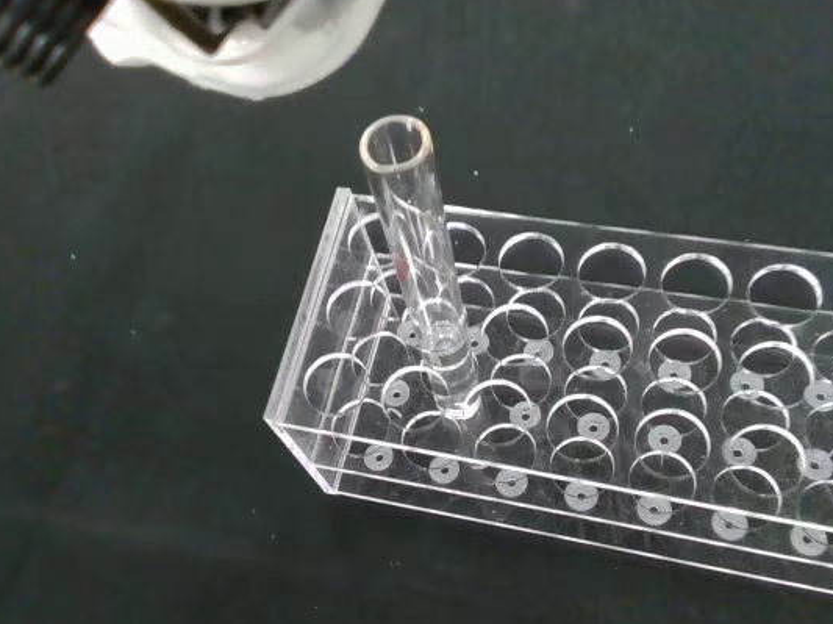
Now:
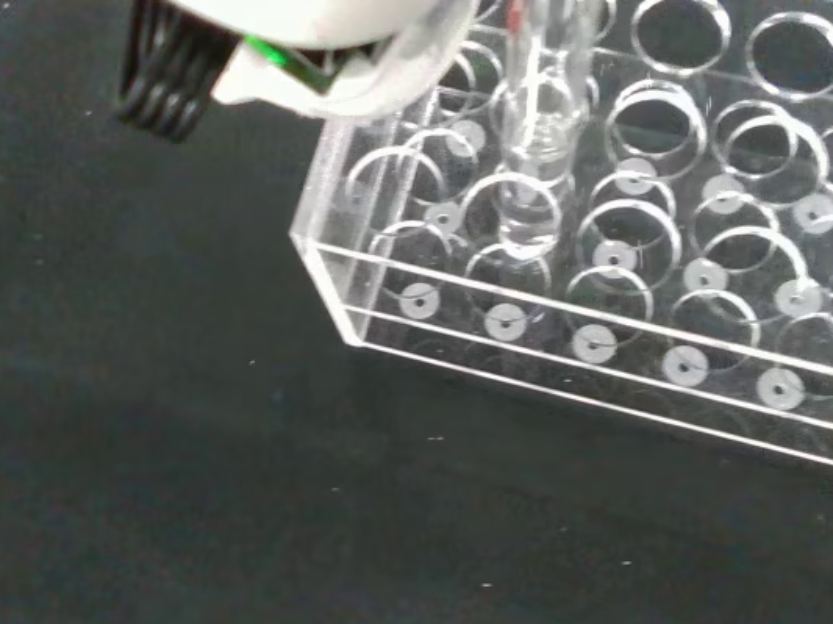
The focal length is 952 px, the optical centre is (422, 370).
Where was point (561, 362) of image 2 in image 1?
[486, 499]
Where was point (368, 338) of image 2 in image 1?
[341, 488]
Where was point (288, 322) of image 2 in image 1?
[280, 480]
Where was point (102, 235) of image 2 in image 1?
[141, 423]
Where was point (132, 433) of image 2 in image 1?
[163, 574]
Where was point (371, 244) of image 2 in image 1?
[333, 418]
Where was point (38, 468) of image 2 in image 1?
[93, 605]
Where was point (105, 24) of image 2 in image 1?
[144, 267]
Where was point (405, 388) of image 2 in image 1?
[369, 526]
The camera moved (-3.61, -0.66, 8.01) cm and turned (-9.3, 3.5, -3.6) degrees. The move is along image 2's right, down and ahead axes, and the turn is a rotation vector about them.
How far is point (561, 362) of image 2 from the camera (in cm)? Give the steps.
Match in image 1: (486, 499)
Lens distortion: small
Without the rotation = (486, 499) rotated by (9.3, -3.5, 3.6) degrees = (424, 346)
Shift in x = 424 - 561 = -137 px
Pixels from centre = 424 - 422 = 2 px
Depth = (focal length * move right - pixels from centre * move ahead) / shift = (952 * (-3.61) - 2 * 8.01) / (-137) = (-3436.72 - 16.02) / (-137) = -3452.74 / (-137) = 25.2 cm
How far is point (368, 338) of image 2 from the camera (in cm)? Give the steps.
Match in image 1: (341, 488)
Lens distortion: small
Without the rotation = (341, 488) rotated by (9.3, -3.5, 3.6) degrees = (280, 326)
Shift in x = 280 - 368 = -88 px
Pixels from centre = 280 - 422 = -142 px
Depth = (focal length * move right - pixels from centre * move ahead) / shift = (952 * (-3.61) - (-142) * 8.01) / (-88) = (-3436.72 - (-1137.42)) / (-88) = -2299.3 / (-88) = 26.1 cm
